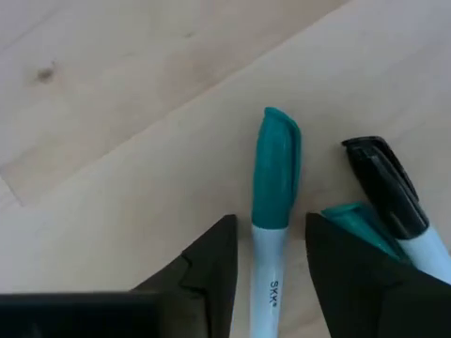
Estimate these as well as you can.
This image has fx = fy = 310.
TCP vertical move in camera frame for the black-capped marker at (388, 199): up
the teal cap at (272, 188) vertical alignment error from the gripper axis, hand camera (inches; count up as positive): 0.7
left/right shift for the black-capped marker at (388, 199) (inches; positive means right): 1.5
